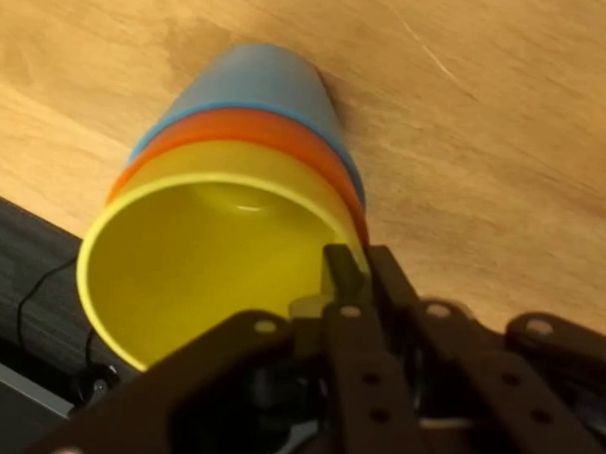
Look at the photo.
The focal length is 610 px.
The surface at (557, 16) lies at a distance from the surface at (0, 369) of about 149 cm.
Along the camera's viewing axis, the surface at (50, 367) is 159 cm out.
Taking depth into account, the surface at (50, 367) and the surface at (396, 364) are 167 cm apart.
